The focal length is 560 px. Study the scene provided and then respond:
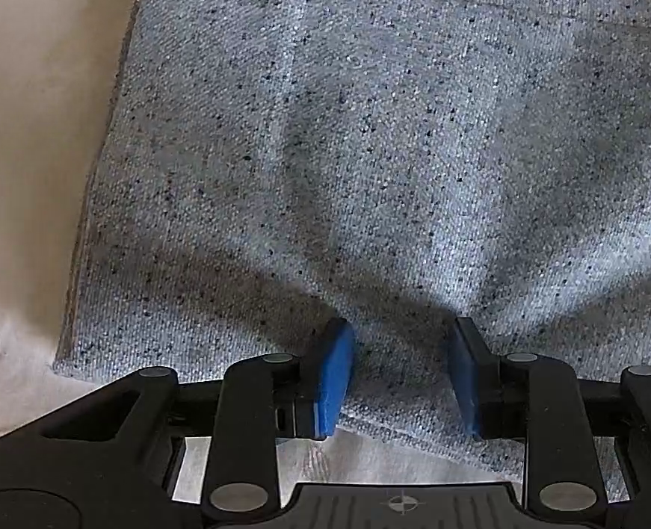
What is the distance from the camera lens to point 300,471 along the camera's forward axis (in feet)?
0.452

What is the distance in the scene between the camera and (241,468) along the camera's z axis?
0.238 ft

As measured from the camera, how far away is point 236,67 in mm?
147

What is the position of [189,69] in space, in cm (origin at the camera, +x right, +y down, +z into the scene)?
(-4.0, -5.4, 14.9)

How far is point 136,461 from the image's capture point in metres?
0.072

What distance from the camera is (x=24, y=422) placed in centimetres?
14.8

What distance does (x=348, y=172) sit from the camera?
0.135 meters

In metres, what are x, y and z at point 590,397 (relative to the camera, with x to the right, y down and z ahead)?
(0.045, 0.024, 0.087)

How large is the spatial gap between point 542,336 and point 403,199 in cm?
4.8

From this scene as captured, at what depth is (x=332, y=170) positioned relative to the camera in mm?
136

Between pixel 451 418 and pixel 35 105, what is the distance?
15.5 centimetres

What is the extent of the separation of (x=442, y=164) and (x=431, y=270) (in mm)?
26

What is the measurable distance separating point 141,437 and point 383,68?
0.106m

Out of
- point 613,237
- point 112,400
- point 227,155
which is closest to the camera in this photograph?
point 112,400

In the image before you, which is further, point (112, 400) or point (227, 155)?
point (227, 155)

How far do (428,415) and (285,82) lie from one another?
93mm

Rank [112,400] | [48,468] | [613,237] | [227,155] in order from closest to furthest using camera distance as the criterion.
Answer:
[48,468], [112,400], [613,237], [227,155]

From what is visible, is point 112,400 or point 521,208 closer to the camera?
point 112,400

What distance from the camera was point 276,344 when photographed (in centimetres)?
13.5

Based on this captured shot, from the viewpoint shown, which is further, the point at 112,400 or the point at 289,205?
the point at 289,205

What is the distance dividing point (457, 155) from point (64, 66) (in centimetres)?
12.6

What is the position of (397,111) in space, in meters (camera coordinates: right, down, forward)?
(0.018, -0.038, 0.135)

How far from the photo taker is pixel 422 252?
132mm
